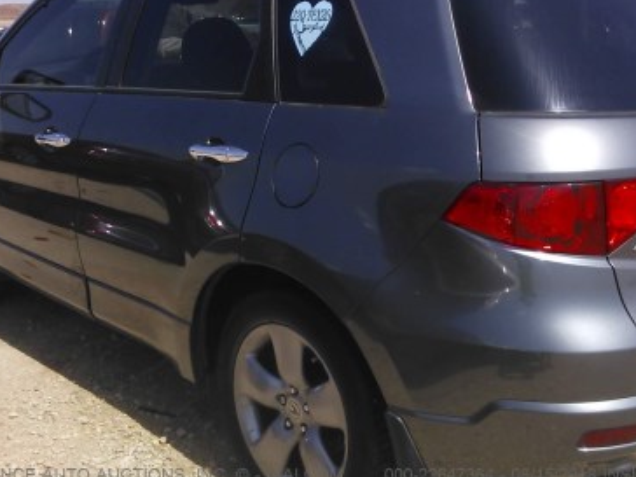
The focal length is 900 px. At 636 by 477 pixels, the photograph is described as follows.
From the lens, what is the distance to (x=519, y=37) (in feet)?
7.52

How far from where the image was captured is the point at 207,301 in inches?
120

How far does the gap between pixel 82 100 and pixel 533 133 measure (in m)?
2.10

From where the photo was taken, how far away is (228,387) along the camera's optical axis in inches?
121

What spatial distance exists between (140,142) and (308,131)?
0.86 metres

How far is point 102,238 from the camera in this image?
11.6 feet

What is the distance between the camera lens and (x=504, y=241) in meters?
2.15

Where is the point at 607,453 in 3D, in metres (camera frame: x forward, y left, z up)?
(2.20, -0.73, -0.54)

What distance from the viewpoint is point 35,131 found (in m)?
3.87

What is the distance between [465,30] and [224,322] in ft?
4.41

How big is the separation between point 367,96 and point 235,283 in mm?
828

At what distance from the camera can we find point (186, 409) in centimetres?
380

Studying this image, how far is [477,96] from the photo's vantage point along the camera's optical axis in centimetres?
223

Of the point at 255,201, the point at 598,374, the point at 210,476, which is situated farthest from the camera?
the point at 210,476

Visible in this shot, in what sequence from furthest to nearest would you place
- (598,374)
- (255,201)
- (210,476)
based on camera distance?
(210,476), (255,201), (598,374)

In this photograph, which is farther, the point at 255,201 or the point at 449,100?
the point at 255,201

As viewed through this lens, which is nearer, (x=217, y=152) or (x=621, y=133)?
(x=621, y=133)

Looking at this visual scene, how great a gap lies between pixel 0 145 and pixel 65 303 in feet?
2.61

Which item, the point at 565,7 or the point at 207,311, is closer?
the point at 565,7

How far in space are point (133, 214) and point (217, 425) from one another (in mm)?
955

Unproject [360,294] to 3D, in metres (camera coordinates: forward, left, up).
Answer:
(2.38, -0.11, -0.15)

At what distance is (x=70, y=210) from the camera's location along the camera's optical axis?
12.1 feet

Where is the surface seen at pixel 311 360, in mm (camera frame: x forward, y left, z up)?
(2734, 18, -373)
